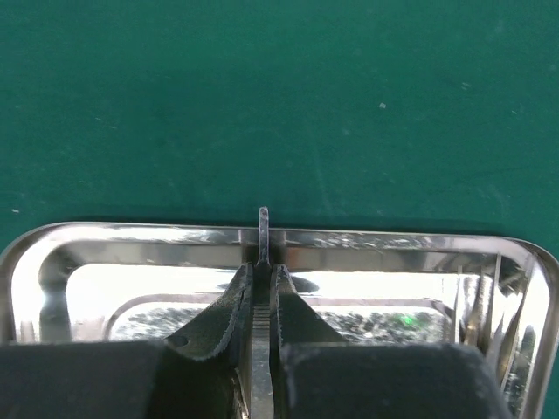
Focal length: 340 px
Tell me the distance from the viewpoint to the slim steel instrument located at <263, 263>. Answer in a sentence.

The photo places the slim steel instrument located at <263, 263> at a depth of 147 mm.

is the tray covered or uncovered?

uncovered

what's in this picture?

A dark two-fingered gripper with a slim metal instrument between its fingertips, over a shiny metal tray on a green surface.

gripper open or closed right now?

closed

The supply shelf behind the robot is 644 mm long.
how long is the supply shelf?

644 mm

